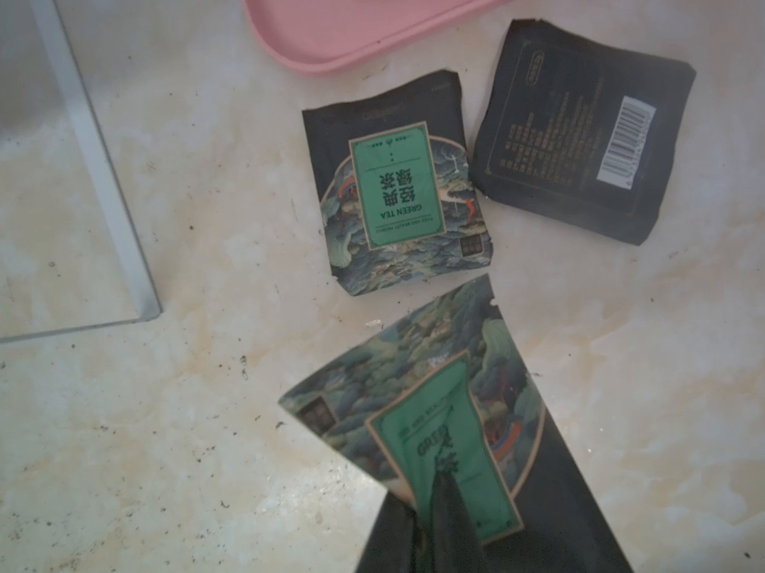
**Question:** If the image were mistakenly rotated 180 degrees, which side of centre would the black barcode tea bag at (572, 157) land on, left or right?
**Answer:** left

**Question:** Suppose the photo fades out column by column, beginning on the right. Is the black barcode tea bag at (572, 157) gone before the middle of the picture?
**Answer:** yes

